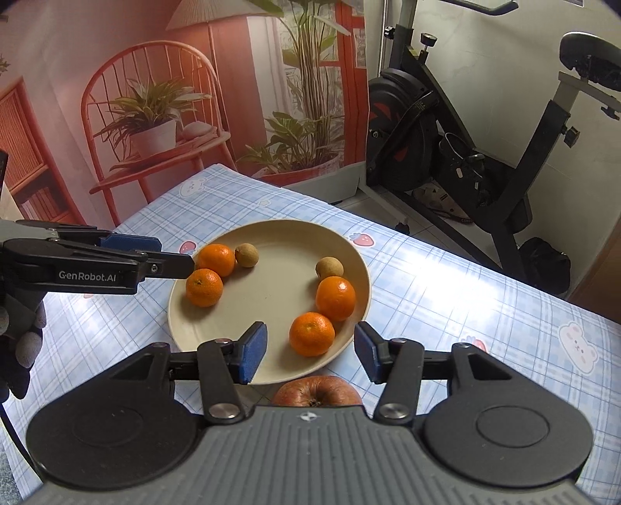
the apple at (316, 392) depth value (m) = 0.165
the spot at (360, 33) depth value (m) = 0.737
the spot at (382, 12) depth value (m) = 0.949
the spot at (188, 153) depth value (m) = 0.773
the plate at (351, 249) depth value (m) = 0.289
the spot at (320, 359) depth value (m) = 0.218
